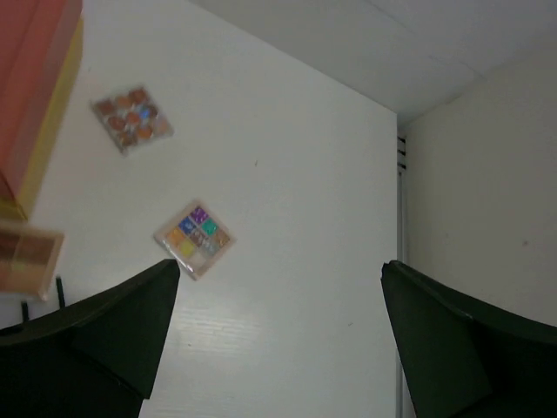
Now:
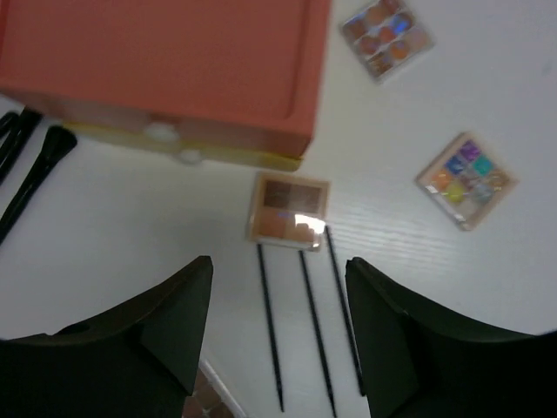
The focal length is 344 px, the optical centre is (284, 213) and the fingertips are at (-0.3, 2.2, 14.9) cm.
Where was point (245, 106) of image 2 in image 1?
out of view
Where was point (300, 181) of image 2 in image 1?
[30, 233]
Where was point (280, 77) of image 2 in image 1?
out of view
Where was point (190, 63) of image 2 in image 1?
out of view
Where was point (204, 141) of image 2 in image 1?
out of view
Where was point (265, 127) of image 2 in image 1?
out of view
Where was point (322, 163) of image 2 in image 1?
[57, 217]
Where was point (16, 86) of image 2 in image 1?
out of view
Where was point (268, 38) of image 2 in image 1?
out of view
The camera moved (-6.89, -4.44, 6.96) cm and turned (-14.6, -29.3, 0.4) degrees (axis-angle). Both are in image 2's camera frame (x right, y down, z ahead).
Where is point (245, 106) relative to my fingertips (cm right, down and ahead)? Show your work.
Same point in image 1: out of view, so can't triangulate
Depth ≈ 18.4 cm
Right of the camera = (x - centre x) · depth / focal length = (245 - 284) · 18.4 / 344 = -2.1 cm
Down from the camera = (y - centre y) · depth / focal length = (106 - 213) · 18.4 / 344 = -5.7 cm
From the fingertips = (right, down, depth) - fingertips = (-2.1, -5.7, 18.4) - (-0.3, 2.2, 14.9) = (-1.8, -7.9, 3.5) cm
Would closing now pinch that exact spot? no
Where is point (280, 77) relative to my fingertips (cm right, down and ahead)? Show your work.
Same point in image 1: out of view, so can't triangulate
Depth ≈ 18.5 cm
Right of the camera = (x - centre x) · depth / focal length = (280 - 284) · 18.5 / 344 = -0.2 cm
Down from the camera = (y - centre y) · depth / focal length = (77 - 213) · 18.5 / 344 = -7.3 cm
From the fingertips = (right, down, depth) - fingertips = (-0.2, -7.3, 18.5) - (-0.3, 2.2, 14.9) = (0.1, -9.5, 3.6) cm
Would closing now pinch that exact spot? no
